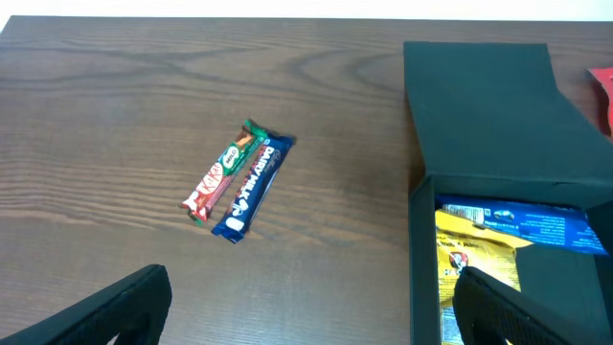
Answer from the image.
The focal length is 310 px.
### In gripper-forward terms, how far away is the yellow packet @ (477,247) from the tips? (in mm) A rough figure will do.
Still 174 mm.

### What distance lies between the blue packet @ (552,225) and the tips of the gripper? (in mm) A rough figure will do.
Estimated at 330 mm.

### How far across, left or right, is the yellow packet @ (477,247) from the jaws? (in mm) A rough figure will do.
Estimate: 169 mm to the right.

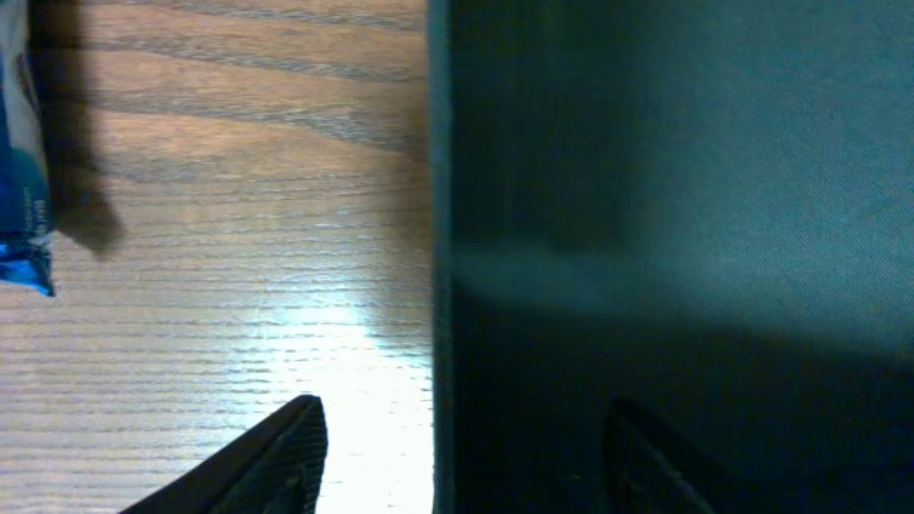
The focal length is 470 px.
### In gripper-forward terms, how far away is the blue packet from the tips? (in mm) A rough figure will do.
Still 35 mm.

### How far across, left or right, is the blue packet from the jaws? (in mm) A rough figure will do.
Estimate: 108 mm to the left.

